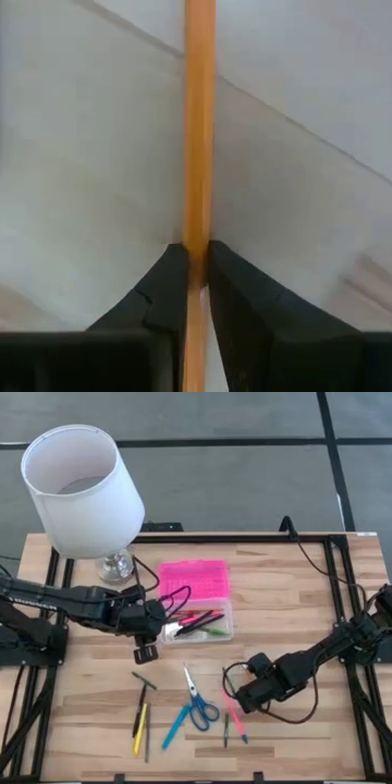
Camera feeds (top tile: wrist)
What's the z-distance of the spot at (3, 233) from the camera? 9.3 cm
how about the orange pencil at (197, 130), is it farther than 6.8 cm from the camera
(Y/N) Y
I want to know how far the spot at (127, 28) is from the camera. 8.0 cm
How far is the orange pencil at (197, 130) away from the spot at (390, 203)? 5.2 cm
Distance of the spot at (390, 203) from the lens? 9.4 cm
How far into the scene is the spot at (91, 244), counting from the camera? 9.5 cm
What's the 3D distance the spot at (356, 123) to the spot at (91, 244)? 7.4 cm
Range to the spot at (83, 247)? 9.5 cm
